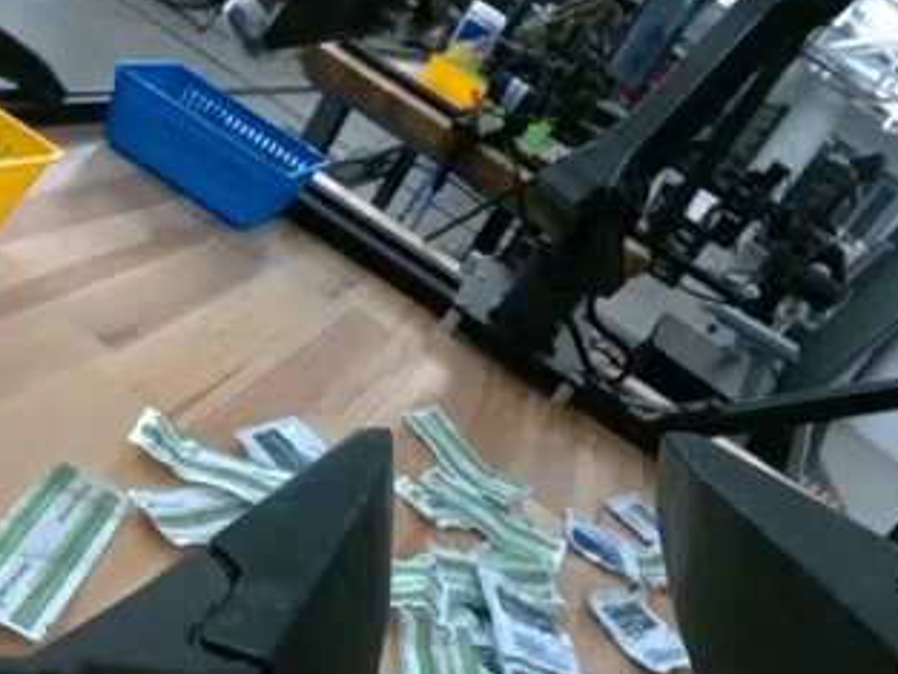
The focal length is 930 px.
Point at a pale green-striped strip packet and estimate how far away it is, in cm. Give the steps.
Location: (18, 580)
Edge pixels: (0, 525), (81, 580)
Span in pixels = sqrt((81 - 0)^2 + (580 - 525)^2) = 98 px
True span: about 3.4 cm
Depth = focal length * true span / span in pixels = 930 * 3.4 / 98 = 32.3 cm
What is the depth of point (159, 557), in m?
0.35
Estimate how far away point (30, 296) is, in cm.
45.2
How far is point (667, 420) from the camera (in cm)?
75.4
